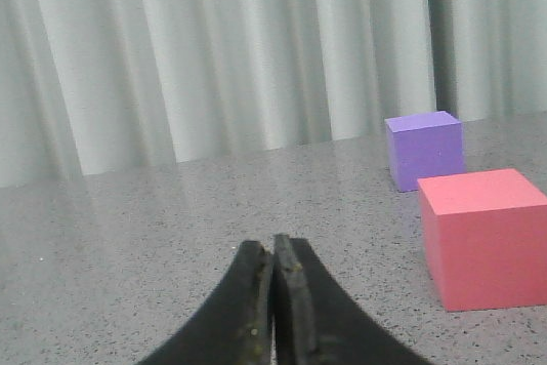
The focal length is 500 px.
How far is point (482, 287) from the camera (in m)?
0.28
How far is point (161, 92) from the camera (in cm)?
71.8
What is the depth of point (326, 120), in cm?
72.4
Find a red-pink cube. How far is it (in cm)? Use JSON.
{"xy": [488, 219], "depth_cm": 27.2}
